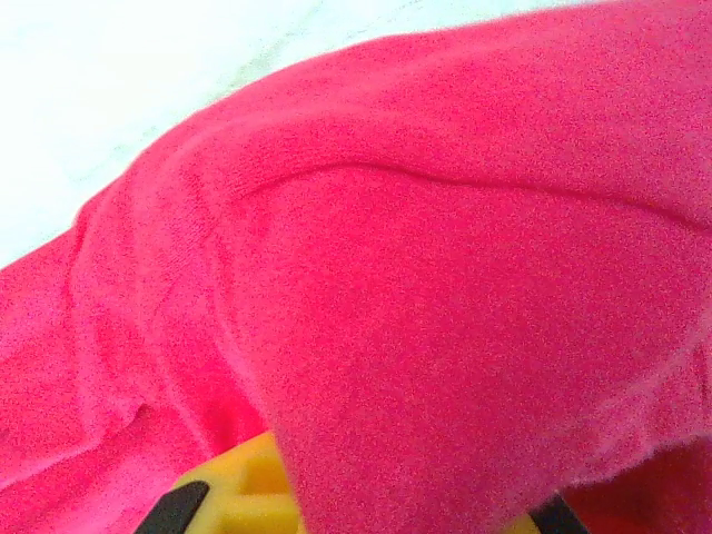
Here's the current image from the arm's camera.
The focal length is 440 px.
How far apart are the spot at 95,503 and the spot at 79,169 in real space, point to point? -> They're about 17.2 cm apart.
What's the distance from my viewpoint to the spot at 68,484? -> Close to 22.7 cm.
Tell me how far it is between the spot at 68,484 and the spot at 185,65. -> Straight line: 22.1 cm.
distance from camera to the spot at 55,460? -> Its depth is about 22.5 cm.
